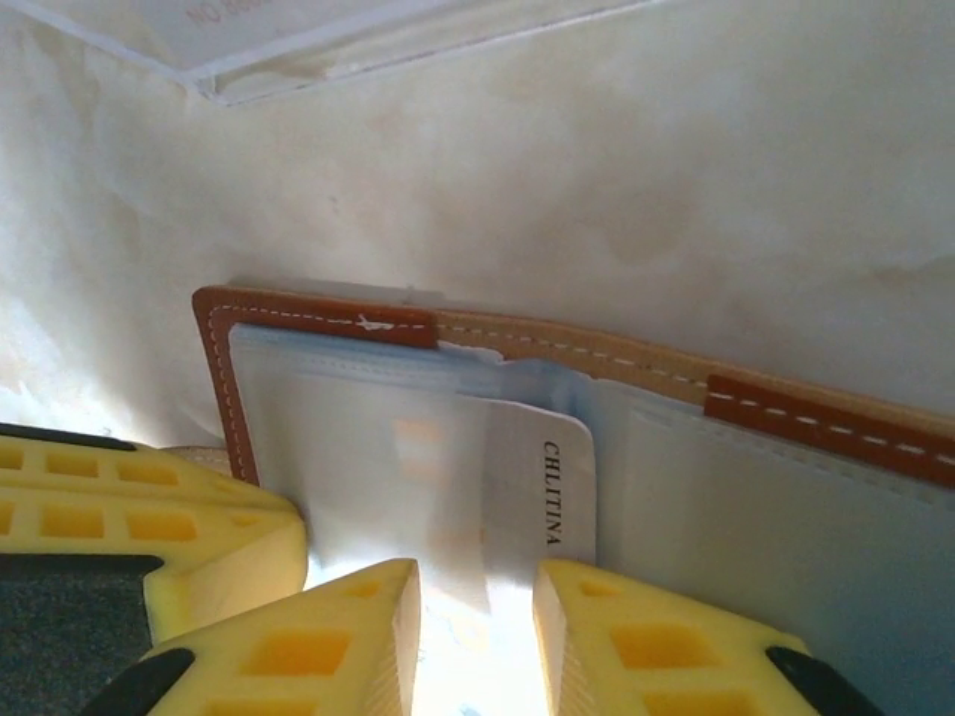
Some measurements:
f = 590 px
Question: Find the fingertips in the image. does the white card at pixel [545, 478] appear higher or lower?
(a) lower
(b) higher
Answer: b

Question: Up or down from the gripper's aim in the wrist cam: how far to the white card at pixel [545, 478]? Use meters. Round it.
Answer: up: 0.02 meters

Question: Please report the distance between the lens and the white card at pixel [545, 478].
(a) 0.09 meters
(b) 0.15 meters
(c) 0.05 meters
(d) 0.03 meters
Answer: a

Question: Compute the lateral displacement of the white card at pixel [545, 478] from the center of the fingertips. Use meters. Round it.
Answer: right: 0.01 meters

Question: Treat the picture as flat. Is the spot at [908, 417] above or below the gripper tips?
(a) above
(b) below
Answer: a

